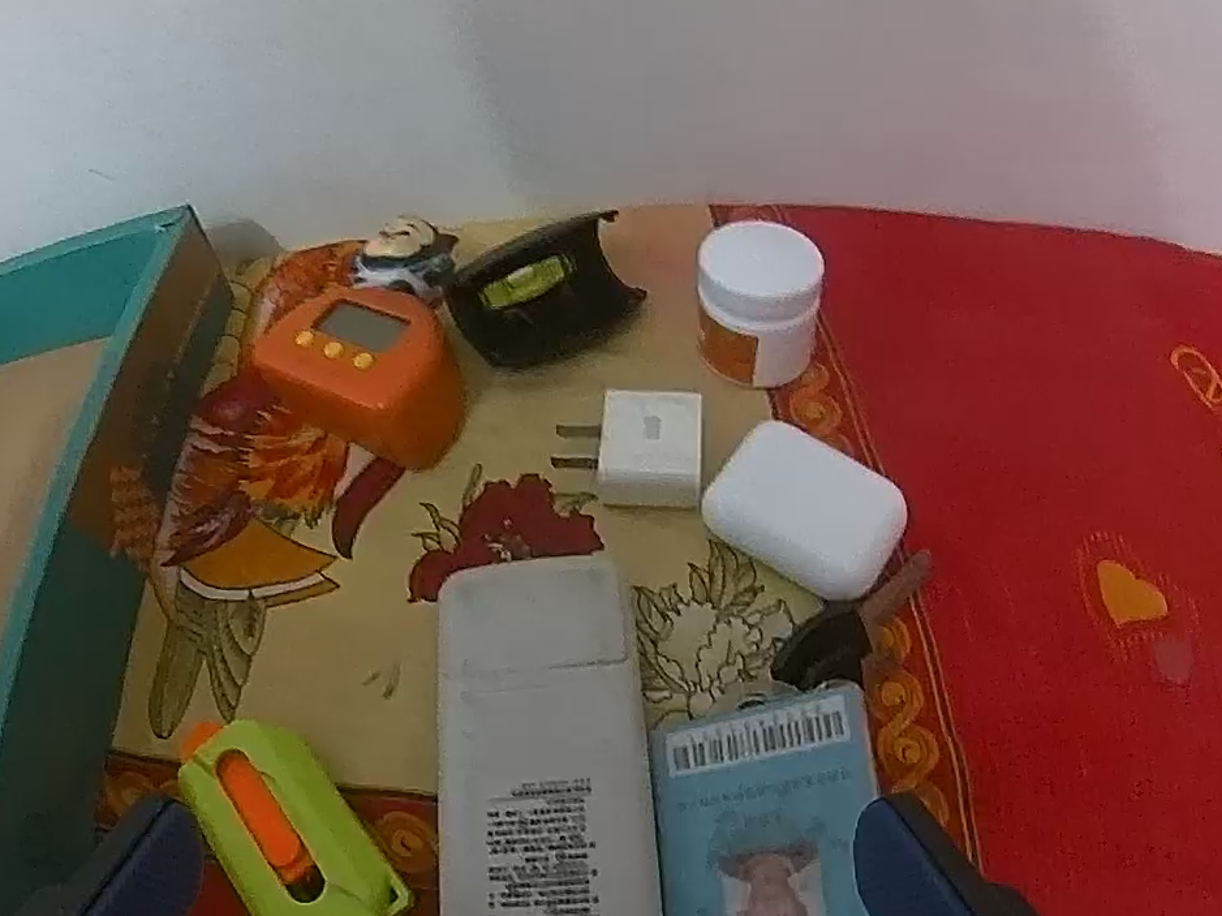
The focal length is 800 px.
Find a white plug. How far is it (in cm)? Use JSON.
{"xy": [649, 447], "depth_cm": 23.2}
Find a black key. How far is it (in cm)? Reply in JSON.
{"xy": [829, 646], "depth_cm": 19.8}
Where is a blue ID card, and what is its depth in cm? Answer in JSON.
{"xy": [777, 881], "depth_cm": 17.0}
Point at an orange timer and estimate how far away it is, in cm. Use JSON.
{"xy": [366, 379], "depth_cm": 23.6}
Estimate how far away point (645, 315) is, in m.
0.280
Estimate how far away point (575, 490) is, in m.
0.249
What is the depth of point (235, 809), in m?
0.200
